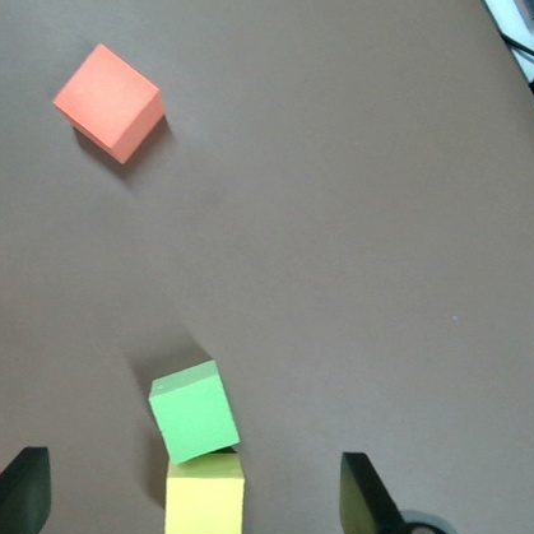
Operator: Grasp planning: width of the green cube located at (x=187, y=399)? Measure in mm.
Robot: I'd put it at 59 millimetres.
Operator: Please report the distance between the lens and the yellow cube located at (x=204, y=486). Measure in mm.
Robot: About 403 millimetres from the camera.
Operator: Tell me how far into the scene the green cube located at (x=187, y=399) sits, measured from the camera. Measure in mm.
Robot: About 402 millimetres.
